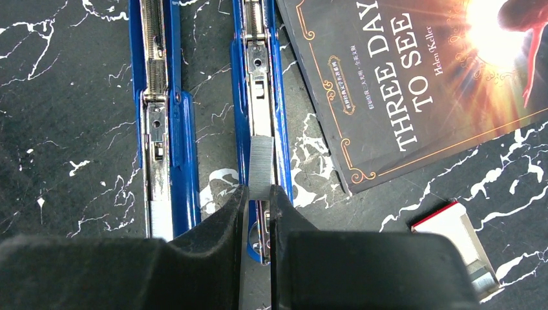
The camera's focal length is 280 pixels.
Range to point [496, 51]? Answer: 7.4 in
From where this photo was taken, how far away is point [155, 47]? Answer: 6.3 in
Depth of point [15, 108] from the viewer? Answer: 7.0 in
If you measured from the camera, would point [406, 291] or point [204, 38] be closer? Answer: Point [406, 291]
